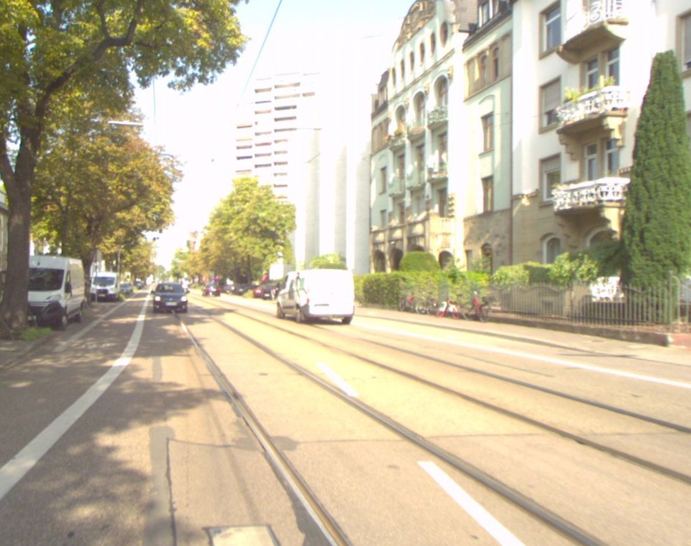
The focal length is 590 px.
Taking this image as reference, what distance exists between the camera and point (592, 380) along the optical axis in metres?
11.5

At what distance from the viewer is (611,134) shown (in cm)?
2627

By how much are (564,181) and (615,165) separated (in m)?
2.04

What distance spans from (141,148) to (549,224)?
2006 cm

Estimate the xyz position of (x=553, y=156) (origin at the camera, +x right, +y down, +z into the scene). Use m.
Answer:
(8.97, -5.31, 30.10)

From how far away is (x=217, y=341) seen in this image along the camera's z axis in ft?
50.3

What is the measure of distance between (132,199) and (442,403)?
3098 centimetres

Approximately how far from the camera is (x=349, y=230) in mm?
57581

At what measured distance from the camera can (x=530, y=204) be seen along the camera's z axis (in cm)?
3151

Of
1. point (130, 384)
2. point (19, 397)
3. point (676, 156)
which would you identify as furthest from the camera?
point (676, 156)

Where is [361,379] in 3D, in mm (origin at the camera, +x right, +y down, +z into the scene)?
(156, 1774, 10076)

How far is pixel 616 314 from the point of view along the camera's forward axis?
837 inches

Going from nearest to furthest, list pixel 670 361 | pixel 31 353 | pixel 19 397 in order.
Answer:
pixel 19 397
pixel 31 353
pixel 670 361

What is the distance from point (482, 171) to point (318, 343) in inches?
899

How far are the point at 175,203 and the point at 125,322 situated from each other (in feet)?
146

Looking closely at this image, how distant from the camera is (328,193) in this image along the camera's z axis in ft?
214

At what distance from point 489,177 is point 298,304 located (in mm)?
17744

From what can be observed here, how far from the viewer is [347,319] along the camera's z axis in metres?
20.3

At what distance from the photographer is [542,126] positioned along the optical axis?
101ft

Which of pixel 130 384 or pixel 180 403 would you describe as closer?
pixel 180 403

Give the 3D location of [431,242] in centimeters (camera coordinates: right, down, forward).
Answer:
(449, -174, 3667)

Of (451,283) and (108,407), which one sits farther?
(451,283)

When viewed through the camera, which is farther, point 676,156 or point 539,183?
point 539,183
